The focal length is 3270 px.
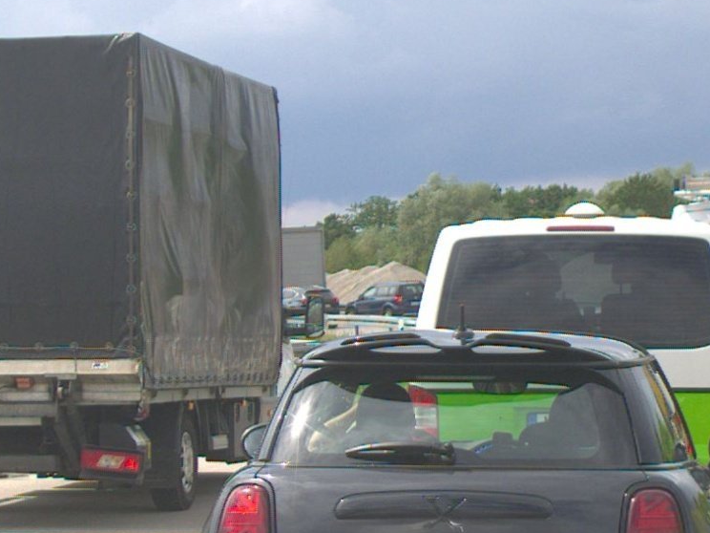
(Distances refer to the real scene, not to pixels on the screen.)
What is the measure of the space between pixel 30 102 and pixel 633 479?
38.3 feet

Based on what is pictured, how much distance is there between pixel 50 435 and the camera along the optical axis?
22.4 meters

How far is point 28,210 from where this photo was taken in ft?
69.0

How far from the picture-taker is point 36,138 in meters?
21.1

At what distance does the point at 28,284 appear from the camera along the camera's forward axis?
20984 millimetres

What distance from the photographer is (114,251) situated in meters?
20.9

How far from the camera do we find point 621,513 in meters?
9.91

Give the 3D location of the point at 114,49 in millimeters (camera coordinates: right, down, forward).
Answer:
(-1550, -1386, 21039)

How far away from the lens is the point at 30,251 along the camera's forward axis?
21.0 m

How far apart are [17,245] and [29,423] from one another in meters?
1.15

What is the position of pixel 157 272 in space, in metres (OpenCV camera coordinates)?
(-1.27, 0.04, 20.99)

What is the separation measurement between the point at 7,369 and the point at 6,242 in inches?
32.2

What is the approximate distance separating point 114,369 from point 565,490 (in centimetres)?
1110

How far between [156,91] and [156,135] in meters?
0.28

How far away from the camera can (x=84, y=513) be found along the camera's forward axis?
23376 millimetres

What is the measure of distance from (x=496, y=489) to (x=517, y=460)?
221 centimetres

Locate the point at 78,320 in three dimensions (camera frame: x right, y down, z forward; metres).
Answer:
(-1.78, 0.34, 21.00)

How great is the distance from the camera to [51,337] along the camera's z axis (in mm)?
20936
